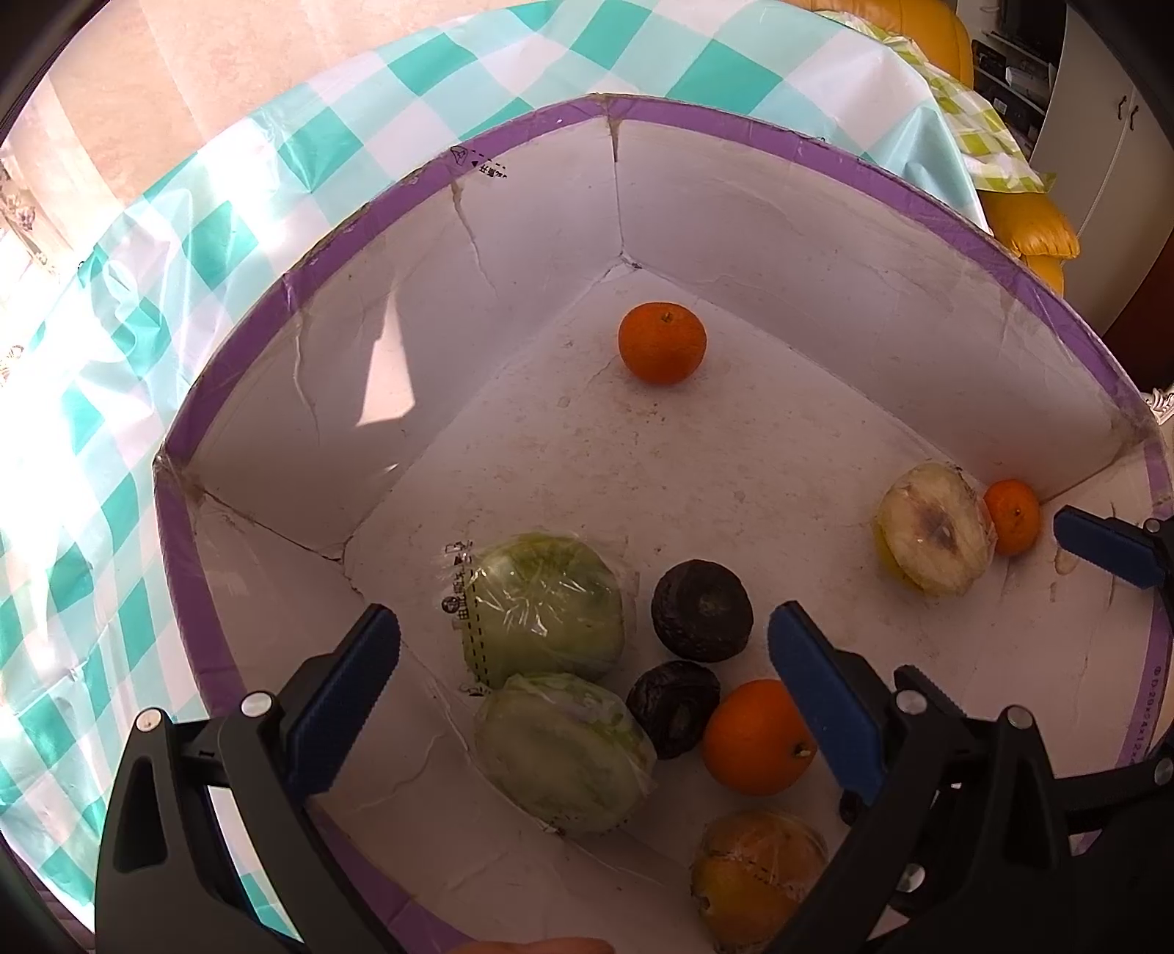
Prompt: Ranked by vertical place in the image, with rank 1 nearest the top edge, which of the dark wrinkled fruit seen at (x=674, y=700) or the orange fruit seen at (x=662, y=336) has the higher-numbered rank?
a) the dark wrinkled fruit
b) the orange fruit
Response: a

Prompt: Rotating the picture 90 degrees counterclockwise, which would sit farther right, the dark wrinkled fruit seen at (x=674, y=700) or the orange fruit seen at (x=662, y=336)?
a) the orange fruit
b) the dark wrinkled fruit
Response: b

